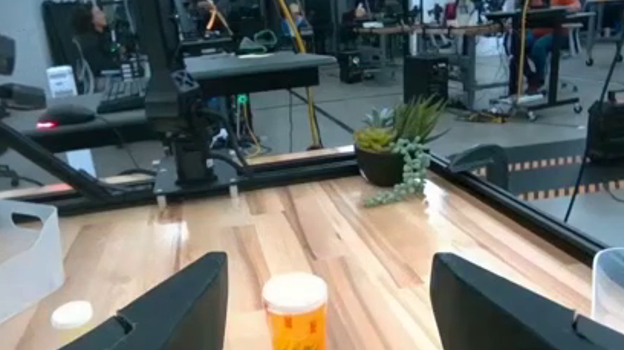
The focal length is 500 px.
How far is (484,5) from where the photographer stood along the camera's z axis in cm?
430.3

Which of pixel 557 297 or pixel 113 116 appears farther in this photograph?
pixel 113 116

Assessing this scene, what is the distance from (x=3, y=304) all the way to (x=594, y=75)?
550.3 cm

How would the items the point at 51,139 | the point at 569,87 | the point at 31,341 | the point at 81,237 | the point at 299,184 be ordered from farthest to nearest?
the point at 569,87
the point at 51,139
the point at 299,184
the point at 81,237
the point at 31,341

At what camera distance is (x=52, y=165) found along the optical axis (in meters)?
0.716

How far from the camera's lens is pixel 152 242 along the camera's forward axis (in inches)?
23.30

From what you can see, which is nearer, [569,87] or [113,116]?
[113,116]

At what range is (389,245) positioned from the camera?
0.550 meters

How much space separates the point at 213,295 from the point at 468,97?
4.582 m

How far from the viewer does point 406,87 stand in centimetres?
444.7

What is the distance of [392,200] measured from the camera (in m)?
0.676

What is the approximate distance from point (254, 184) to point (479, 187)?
0.322 metres

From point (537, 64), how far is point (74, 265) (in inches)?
173.99

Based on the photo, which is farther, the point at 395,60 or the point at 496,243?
the point at 395,60

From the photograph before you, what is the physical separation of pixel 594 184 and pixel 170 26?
2.901m

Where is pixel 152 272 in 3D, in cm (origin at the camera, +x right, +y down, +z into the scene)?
(-17.2, 10.5, 52.0)

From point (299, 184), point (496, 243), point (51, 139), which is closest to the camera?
point (496, 243)

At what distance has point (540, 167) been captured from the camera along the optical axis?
3.125 metres

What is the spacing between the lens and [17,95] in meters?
0.460

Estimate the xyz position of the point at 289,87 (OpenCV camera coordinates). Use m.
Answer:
(-0.060, -0.227, 1.299)

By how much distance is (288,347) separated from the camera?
1.137 feet

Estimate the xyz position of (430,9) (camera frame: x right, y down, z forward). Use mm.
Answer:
(1128, -1578, 4809)

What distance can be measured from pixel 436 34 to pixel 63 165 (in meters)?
4.137
